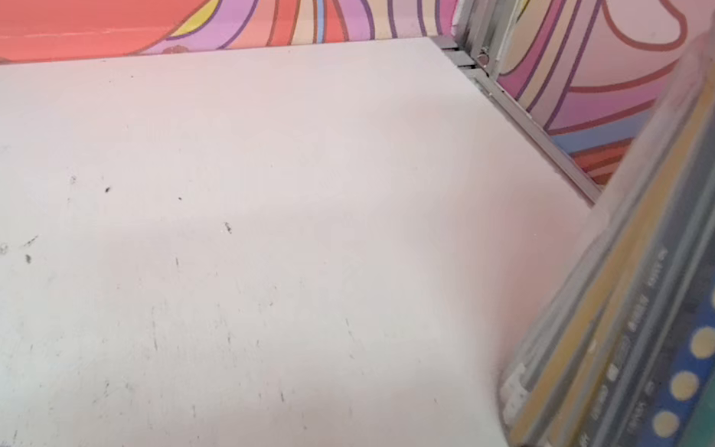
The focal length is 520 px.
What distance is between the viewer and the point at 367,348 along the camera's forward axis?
22.9 cm

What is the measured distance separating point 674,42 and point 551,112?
101mm

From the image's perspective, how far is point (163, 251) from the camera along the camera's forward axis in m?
0.243

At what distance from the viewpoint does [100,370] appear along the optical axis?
19.7 cm

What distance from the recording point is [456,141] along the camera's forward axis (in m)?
0.356

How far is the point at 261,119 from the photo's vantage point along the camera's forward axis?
1.111 feet

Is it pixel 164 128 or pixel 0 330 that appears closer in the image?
pixel 0 330

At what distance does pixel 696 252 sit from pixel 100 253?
22.6cm

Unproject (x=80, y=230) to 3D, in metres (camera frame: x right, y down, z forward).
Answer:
(-0.140, 0.003, 0.242)

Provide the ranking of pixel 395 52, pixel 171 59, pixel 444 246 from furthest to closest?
pixel 395 52 > pixel 171 59 > pixel 444 246

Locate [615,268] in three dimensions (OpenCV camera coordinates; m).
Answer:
(0.071, 0.011, 0.160)

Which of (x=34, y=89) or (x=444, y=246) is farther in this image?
(x=34, y=89)

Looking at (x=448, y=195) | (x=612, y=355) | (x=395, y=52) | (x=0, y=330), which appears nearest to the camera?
(x=612, y=355)

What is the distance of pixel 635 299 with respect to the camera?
15.4 cm

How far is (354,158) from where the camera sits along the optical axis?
32.3 centimetres

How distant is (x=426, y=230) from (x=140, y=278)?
14.9 cm

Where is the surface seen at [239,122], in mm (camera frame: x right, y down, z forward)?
(-79, -63, 331)

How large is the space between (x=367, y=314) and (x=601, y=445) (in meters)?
0.099

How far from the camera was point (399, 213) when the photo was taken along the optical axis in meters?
0.294

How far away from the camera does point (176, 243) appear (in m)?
0.249

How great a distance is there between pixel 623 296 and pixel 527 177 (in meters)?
0.191

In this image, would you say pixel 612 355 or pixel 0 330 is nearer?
pixel 612 355

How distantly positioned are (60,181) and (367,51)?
26.6cm
